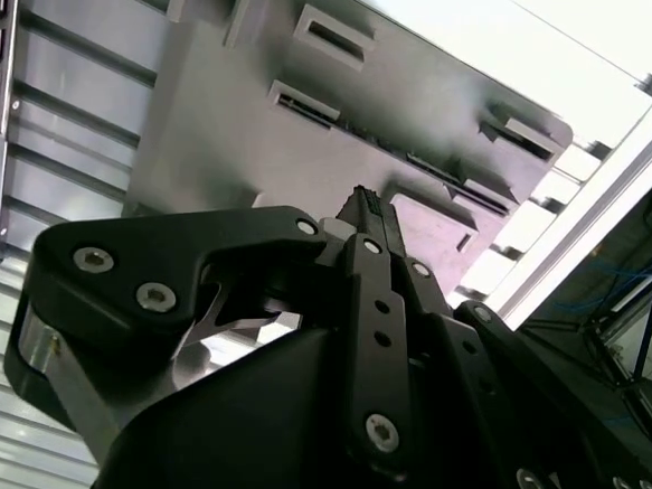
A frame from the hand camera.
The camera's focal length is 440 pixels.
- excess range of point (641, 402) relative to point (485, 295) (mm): 691
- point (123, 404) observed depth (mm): 68
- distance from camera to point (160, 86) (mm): 240
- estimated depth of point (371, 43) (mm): 198
